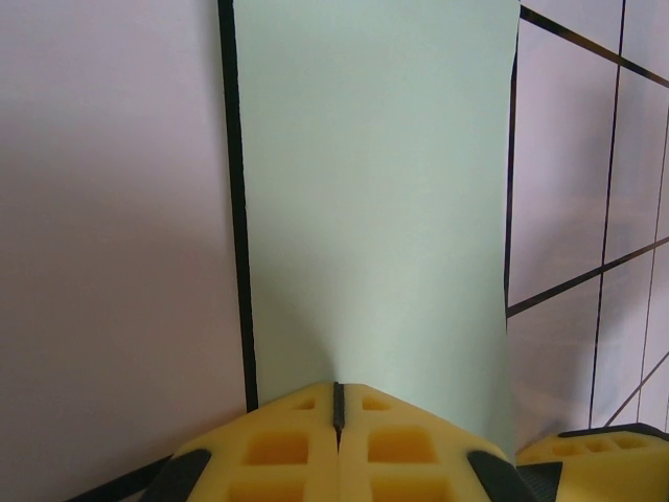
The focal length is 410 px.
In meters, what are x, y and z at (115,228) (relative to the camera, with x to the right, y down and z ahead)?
(-0.033, -0.004, 0.063)

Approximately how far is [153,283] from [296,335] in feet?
0.106

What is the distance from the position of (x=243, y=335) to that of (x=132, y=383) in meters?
0.021

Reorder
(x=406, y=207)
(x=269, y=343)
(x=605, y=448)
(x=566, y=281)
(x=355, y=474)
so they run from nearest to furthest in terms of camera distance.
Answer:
(x=355, y=474) < (x=269, y=343) < (x=406, y=207) < (x=605, y=448) < (x=566, y=281)

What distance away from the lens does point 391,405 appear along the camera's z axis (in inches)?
3.11

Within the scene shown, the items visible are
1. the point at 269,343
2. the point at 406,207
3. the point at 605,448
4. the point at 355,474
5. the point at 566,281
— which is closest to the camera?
the point at 355,474

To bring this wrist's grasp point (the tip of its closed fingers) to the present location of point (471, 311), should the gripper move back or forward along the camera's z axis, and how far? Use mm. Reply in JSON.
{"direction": "forward", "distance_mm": 38}

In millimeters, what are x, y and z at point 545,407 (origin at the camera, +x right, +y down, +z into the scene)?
(94, 68, 180)

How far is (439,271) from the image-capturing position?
0.387 ft

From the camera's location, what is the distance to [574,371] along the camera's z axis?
0.200m

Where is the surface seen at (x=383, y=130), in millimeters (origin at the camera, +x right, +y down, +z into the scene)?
(12, -29, 98)

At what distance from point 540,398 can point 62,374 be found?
18.0 centimetres

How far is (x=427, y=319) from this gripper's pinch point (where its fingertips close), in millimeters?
37

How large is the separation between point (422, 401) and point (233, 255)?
0.075m

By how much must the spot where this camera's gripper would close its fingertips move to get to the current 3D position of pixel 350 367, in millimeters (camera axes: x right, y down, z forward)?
(3, -7, 5)

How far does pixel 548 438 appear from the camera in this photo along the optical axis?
0.588 ft

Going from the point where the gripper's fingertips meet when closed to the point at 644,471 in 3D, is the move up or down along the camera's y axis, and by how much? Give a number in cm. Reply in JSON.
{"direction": "down", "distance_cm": 4.4}

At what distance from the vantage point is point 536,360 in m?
0.169

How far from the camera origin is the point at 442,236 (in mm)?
117

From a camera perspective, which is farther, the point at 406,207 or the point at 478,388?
the point at 478,388

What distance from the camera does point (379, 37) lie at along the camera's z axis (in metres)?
0.094

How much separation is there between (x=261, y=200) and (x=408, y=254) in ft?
0.150

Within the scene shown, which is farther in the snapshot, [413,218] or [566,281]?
[566,281]

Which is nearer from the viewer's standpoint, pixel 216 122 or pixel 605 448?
pixel 216 122

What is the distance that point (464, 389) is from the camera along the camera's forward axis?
0.133 meters

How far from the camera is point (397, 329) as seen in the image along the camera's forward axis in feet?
0.357

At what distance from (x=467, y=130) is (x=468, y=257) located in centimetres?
3.8
